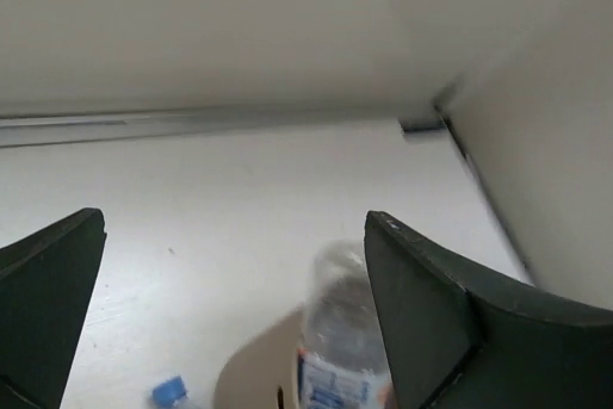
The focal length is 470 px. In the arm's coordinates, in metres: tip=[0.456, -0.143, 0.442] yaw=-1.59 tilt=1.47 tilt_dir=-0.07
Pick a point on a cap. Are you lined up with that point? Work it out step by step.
Cap: pixel (171, 390)
Where the gripper would land if lowered straight down: (78, 389)
Offset right in the image ≈ 0.086 m
Offset up in the image ≈ -0.001 m
Image right, in the arm's axes = (cos(yaw), sin(yaw)) = (cos(-1.59), sin(-1.59)) = (-0.019, -1.000)
Image up, in the arm's axes = (-sin(yaw), cos(yaw)) = (1.000, -0.019)
Move = offset right × image right + offset up × image up = 0.086 × (-0.019, -1.000) + (-0.001) × (1.000, -0.019) = (-0.003, -0.086) m
Goal = tip + move = (0.456, -0.143) + (-0.003, -0.086) = (0.453, -0.229) m
Length of the move = √((-0.003)² + (-0.086)²) = 0.086 m
Lined up (within 0.02 m)? 0.086 ≥ 0.02, so no
